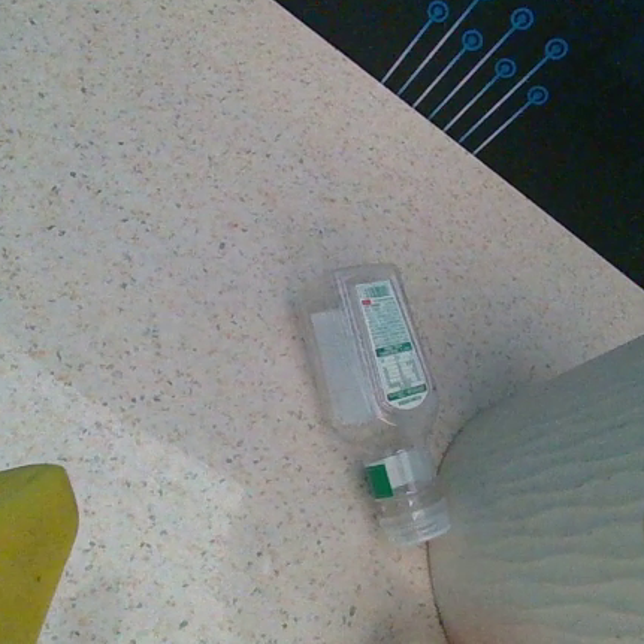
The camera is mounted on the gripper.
Lining my fingers up with the green-capped bottle @ x=374, y=353 takes a sideways move of 0.3 inches right.
Projected onto the approach axis, the distance from the fingertips to the green-capped bottle @ x=374, y=353 comes to 8.3 inches.
